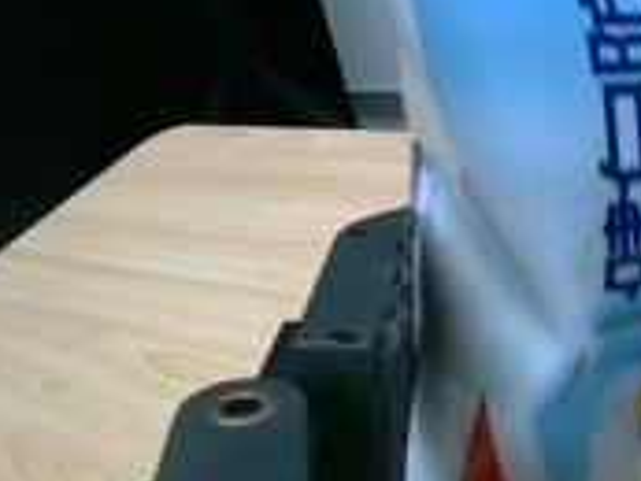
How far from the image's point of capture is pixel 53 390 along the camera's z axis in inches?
13.96

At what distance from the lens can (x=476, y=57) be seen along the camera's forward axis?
0.247 ft

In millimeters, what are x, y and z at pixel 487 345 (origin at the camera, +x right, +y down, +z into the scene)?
(18, 11, 83)

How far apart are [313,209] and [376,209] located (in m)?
0.036

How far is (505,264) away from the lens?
0.264 feet

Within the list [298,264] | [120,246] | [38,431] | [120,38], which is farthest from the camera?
[120,38]

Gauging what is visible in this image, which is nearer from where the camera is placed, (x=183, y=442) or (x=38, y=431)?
(x=183, y=442)

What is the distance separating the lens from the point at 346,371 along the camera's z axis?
0.073 meters

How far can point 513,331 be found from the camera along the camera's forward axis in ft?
0.266

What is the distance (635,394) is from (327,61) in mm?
1612

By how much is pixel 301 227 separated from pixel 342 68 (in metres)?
1.363

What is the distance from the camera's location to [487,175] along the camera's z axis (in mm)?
77

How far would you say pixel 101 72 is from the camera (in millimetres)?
1553

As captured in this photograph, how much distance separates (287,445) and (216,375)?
0.870ft

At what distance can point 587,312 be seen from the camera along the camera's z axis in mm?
78

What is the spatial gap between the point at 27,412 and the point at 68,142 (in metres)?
1.262

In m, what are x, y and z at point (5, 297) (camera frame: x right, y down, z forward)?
(-0.152, 0.028, 0.434)

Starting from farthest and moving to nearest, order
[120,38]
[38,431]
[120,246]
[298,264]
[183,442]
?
[120,38], [120,246], [298,264], [38,431], [183,442]

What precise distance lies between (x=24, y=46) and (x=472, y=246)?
148.2 cm

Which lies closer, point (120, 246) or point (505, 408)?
point (505, 408)

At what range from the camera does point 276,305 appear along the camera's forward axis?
0.352m

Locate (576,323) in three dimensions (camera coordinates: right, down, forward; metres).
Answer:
(0.026, 0.008, 0.078)

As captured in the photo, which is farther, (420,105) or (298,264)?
(298,264)
